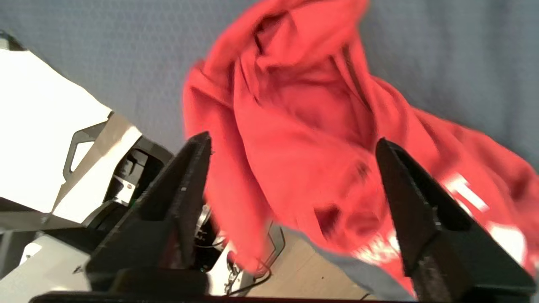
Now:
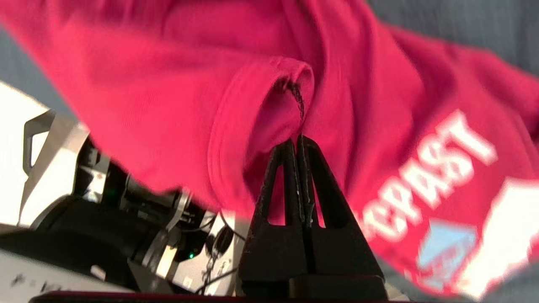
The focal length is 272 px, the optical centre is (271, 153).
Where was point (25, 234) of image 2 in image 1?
[80, 231]
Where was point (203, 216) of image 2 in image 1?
[216, 234]
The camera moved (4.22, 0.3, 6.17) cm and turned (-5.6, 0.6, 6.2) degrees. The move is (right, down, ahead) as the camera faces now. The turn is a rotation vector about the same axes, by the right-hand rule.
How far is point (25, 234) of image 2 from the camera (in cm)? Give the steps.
Match in image 1: (80, 231)
Lens distortion: small
Corrected for the turn = (80, 231) rotated by (5.6, -0.6, -6.2) degrees = (89, 223)
Shift in x = 89 - 25 = 64 px
Pixels from centre = 89 - 271 = -182 px
Depth = (focal length * move right - pixels from centre * move ahead) / shift = (272 * 4.22 - (-182) * 6.17) / 64 = (1147.84 - (-1122.94)) / 64 = 2270.78 / 64 = 35.5 cm
